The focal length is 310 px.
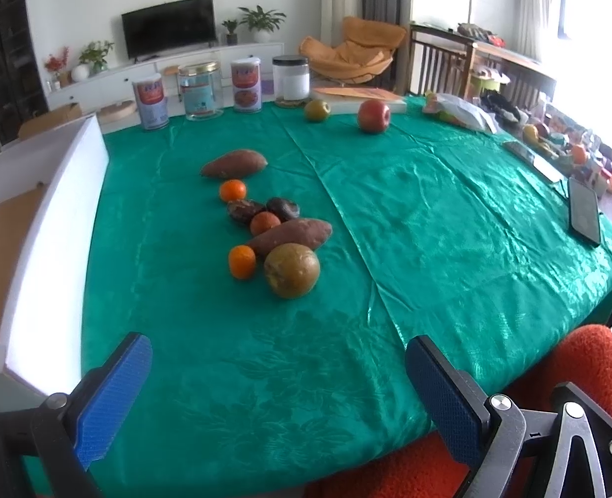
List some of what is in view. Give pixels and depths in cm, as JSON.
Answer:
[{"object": "sweet potato", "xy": [291, 236], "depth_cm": 29.0}, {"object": "brownish-green pear", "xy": [292, 270], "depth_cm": 25.2}, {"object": "green pear", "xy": [317, 110], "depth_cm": 56.3}, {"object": "red apple", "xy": [374, 115], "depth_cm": 51.6}]

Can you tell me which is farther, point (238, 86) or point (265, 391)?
point (238, 86)

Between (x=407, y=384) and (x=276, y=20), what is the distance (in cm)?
309.2

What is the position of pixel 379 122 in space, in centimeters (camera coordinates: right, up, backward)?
(13.8, 23.1, -52.0)

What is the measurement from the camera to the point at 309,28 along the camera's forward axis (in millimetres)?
2482

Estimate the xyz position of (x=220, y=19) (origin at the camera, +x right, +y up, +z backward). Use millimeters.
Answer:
(-739, 2157, -2182)

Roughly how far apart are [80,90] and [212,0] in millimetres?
1496

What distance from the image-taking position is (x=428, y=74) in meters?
2.031

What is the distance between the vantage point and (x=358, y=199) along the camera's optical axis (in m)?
0.393

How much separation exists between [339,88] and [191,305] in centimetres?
64.6

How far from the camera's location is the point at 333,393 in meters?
0.216

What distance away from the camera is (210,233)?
0.337 metres

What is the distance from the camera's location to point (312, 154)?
47.7 cm

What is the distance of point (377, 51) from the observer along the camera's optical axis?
1841 mm

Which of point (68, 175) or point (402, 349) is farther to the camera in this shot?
point (68, 175)

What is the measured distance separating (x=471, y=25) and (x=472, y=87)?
2.592ft

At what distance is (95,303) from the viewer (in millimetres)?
257

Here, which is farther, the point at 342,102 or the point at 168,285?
the point at 342,102
